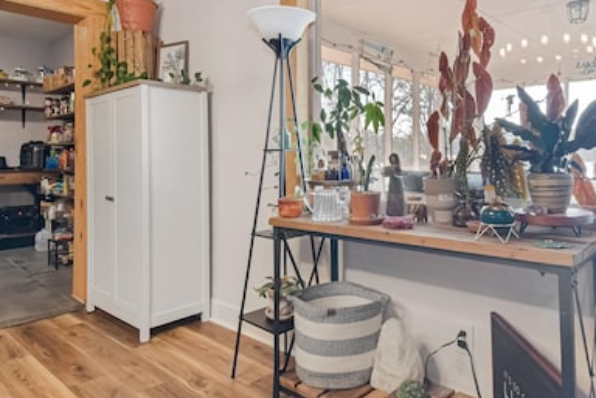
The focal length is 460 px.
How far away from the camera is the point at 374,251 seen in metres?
2.26

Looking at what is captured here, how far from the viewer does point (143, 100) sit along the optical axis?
2897 mm

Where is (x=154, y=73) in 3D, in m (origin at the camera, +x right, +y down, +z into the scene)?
(-1.07, -0.95, 3.55)

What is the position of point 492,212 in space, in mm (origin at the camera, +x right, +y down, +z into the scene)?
(625, 41, 1440)

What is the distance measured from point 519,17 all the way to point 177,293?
253cm

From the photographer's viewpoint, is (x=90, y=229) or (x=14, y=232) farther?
(x=14, y=232)

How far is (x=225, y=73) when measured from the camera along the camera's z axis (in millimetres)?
3038

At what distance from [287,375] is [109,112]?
2.12 meters

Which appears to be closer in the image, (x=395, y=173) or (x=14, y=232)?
(x=395, y=173)

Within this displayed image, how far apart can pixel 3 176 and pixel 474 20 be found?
5549 millimetres

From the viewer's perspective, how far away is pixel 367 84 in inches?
91.4

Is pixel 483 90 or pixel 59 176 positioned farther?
pixel 59 176

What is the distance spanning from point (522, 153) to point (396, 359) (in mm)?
961

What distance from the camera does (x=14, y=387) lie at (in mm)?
2466

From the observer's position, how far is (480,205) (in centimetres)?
170

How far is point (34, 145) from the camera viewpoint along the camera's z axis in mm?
5890

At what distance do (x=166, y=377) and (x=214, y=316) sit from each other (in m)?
0.76

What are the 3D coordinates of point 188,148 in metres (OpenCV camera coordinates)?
(-0.71, -0.34, 3.12)

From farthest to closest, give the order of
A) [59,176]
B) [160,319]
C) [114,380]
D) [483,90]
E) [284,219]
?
[59,176]
[160,319]
[114,380]
[284,219]
[483,90]

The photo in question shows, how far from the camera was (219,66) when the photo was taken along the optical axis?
308 centimetres

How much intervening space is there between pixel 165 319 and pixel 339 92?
1.86 meters

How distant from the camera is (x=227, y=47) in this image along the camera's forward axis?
9.86 ft

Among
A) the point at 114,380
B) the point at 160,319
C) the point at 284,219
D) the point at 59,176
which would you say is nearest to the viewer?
the point at 284,219
